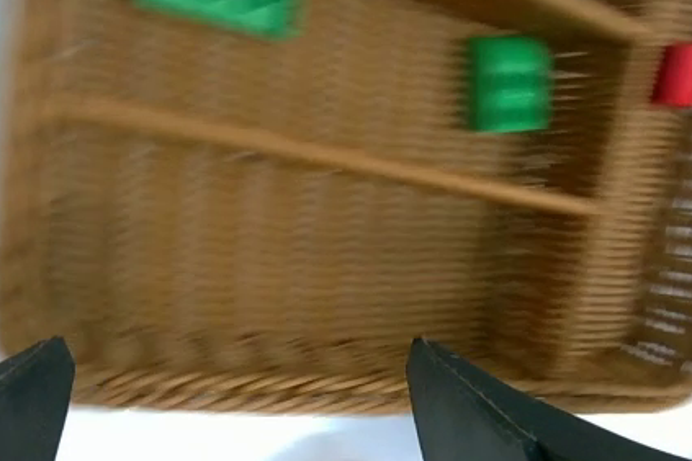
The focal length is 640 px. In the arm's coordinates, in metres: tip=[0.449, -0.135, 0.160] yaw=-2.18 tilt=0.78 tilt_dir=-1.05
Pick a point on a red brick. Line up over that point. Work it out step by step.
Red brick: at (683, 72)
Going straight down, the gripper lands at: (121, 264)
Offset right in the image ≈ 0.289 m
Offset up in the image ≈ 0.087 m
Image right, in the arm's axes = (cos(yaw), sin(yaw)) = (cos(-2.18), sin(-2.18)) = (-0.572, -0.820)
Image up, in the arm's axes = (-sin(yaw), cos(yaw)) = (0.820, -0.572)
Move = offset right * image right + offset up * image up = 0.289 * (-0.572, -0.820) + 0.087 * (0.820, -0.572) = (-0.094, -0.287) m
Goal = tip + move = (0.449, -0.135) + (-0.094, -0.287) = (0.355, -0.422) m
Length of the move = sqrt((-0.094)^2 + (-0.287)^2) = 0.302 m
Lined up to begin with (within 0.02 m)? 0.302 >= 0.02, so no
